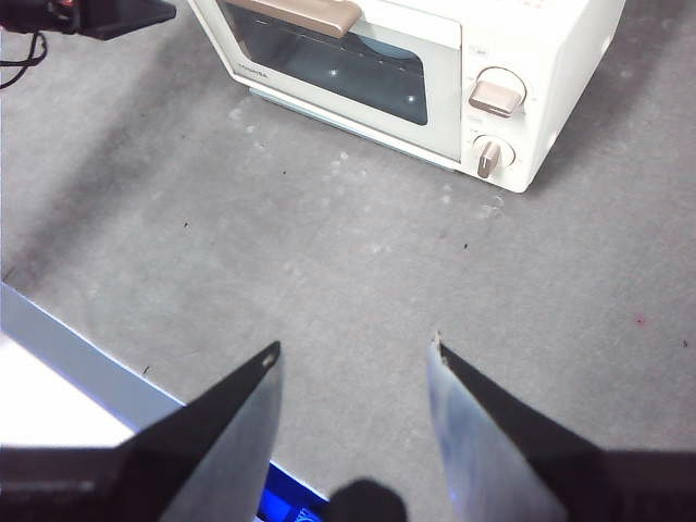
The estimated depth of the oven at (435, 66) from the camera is 37.5 centimetres.
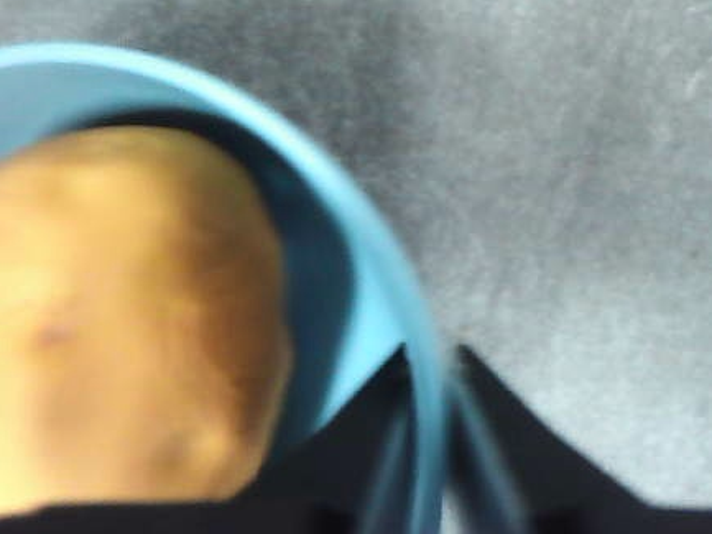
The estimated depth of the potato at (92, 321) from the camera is 11.7 centimetres.
